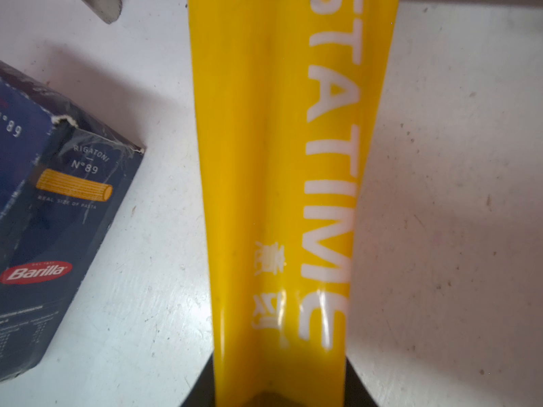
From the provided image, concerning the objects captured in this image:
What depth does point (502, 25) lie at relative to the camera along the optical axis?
0.139m

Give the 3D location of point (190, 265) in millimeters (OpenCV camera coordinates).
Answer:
(-60, 43, 169)

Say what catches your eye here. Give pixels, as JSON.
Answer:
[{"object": "yellow-ended spaghetti bag", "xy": [269, 176]}]

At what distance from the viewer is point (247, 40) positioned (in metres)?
0.068

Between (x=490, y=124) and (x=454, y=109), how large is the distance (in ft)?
0.069

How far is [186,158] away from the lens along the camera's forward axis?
179 millimetres

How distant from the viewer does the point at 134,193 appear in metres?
0.187

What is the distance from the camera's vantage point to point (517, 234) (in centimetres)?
12.6

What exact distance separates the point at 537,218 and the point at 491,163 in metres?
0.036

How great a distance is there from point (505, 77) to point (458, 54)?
0.095 ft

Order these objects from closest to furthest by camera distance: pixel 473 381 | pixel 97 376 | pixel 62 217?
1. pixel 473 381
2. pixel 62 217
3. pixel 97 376

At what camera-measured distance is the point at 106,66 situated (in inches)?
8.21

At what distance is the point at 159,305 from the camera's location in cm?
17.1

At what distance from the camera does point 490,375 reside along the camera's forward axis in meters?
0.123

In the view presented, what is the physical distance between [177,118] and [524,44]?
23.3 cm

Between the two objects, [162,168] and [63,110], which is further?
[162,168]

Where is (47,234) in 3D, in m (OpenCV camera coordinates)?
(-0.147, 0.019, 0.150)

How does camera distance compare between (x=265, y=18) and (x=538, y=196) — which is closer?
(x=265, y=18)
